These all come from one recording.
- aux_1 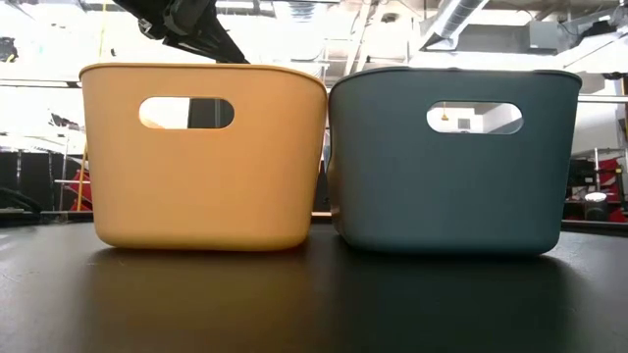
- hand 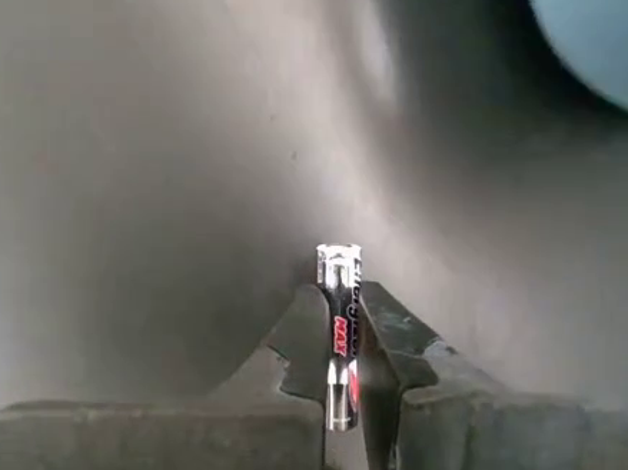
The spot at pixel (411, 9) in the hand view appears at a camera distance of 136 mm.
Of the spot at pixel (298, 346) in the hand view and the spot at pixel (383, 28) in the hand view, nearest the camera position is the spot at pixel (298, 346) in the hand view.
